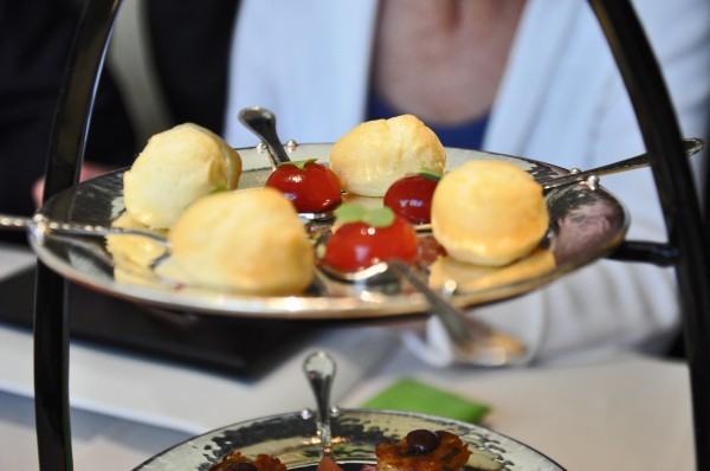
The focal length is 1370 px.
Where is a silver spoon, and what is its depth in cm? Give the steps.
Location: (452, 317)
Edges: (322, 265), (518, 362)
Size in the image = √((518 - 322)² + (362 - 265)²) = 219 px
True size ≈ 7.4 cm
Distance = focal length · true size / size in the image = 1370 · 7.4 / 219 = 46.3 cm
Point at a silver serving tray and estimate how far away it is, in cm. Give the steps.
Location: (333, 301)
Edges: (39, 253), (621, 239)
Size in the image = √((621 - 39)² + (253 - 239)²) = 582 px
True size ≈ 22.5 cm
Distance = focal length · true size / size in the image = 1370 · 22.5 / 582 = 53.0 cm
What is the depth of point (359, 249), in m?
0.538
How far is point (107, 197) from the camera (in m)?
0.625
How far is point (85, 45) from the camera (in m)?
0.640
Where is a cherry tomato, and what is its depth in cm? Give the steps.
Location: (370, 245)
Edges: (326, 252), (417, 238)
Size in the image = √((417 - 326)² + (252 - 238)²) = 92 px
True size ≈ 3.7 cm
Distance = focal length · true size / size in the image = 1370 · 3.7 / 92 = 55.1 cm
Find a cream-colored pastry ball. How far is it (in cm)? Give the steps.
Location: (243, 244)
Edges: (169, 232), (312, 255)
Size in the image = √((312 - 169)² + (255 - 232)²) = 145 px
True size ≈ 5.6 cm
Distance = focal length · true size / size in the image = 1370 · 5.6 / 145 = 52.9 cm
